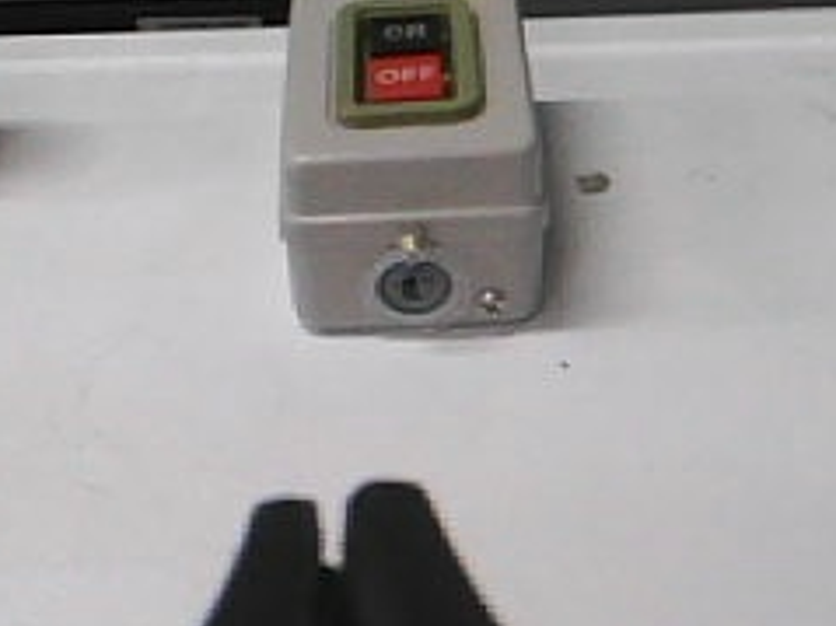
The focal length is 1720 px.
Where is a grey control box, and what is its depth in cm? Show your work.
Position in the image: (411, 131)
Opposite edges: (285, 147), (536, 137)
Span in the image = sqrt((536 - 285)^2 + (147 - 137)^2) = 251 px
Actual span: about 5.4 cm
Distance = focal length * actual span / span in the image = 1720 * 5.4 / 251 = 37.0 cm
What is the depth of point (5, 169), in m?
0.464
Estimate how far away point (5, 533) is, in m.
0.348
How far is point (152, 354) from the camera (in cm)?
39.4
